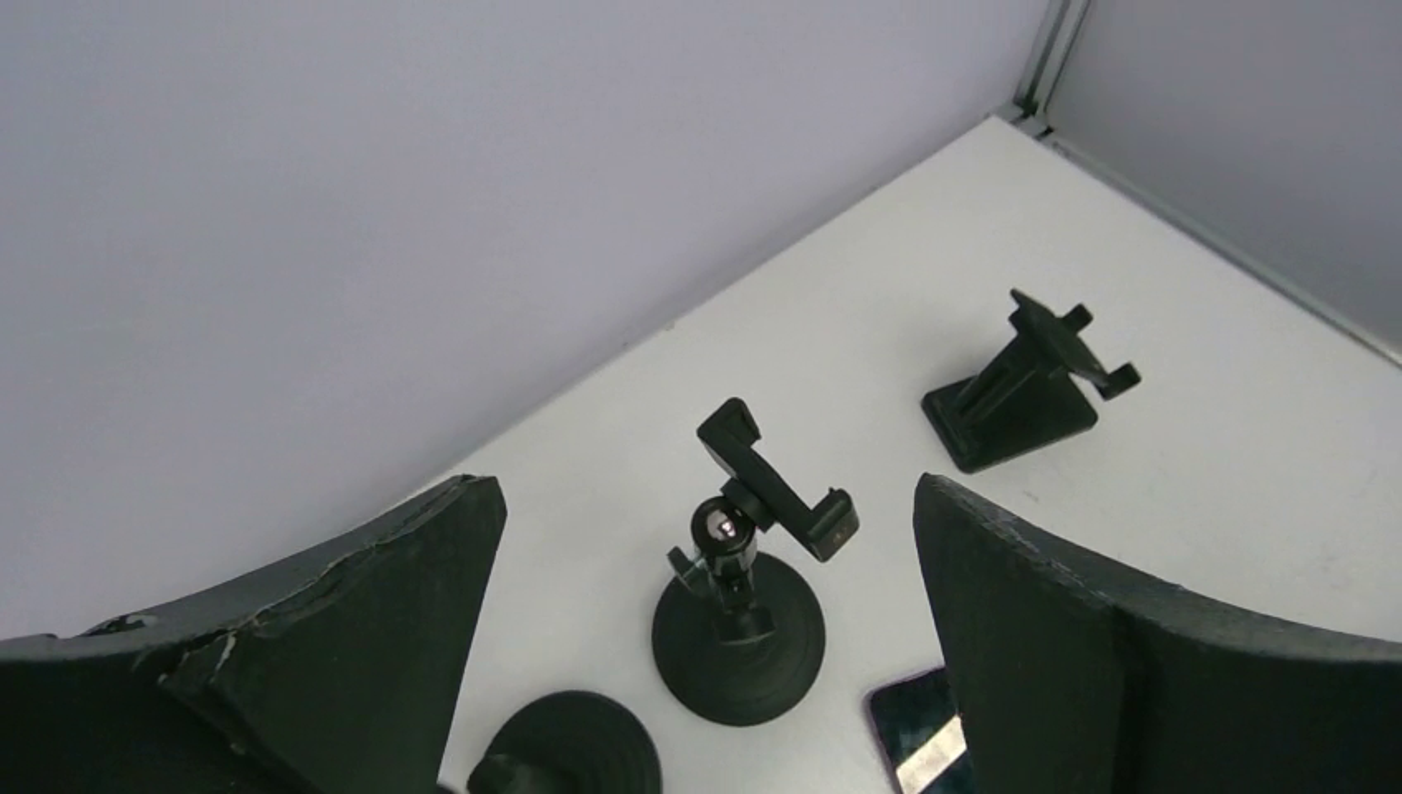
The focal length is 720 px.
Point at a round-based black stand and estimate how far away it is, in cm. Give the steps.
Pixel: (738, 682)
Opposite edges: (658, 669), (822, 620)
Apparent size = √((822 − 658)² + (669 − 620)²) = 171 px
Actual size ≈ 11.1 cm
Depth = focal length × actual size / apparent size = 720 × 11.1 / 171 = 46.7 cm
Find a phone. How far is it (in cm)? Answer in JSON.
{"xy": [918, 727], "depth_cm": 43.8}
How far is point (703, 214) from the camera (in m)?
0.570
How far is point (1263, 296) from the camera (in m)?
0.582
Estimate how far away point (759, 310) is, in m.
0.613
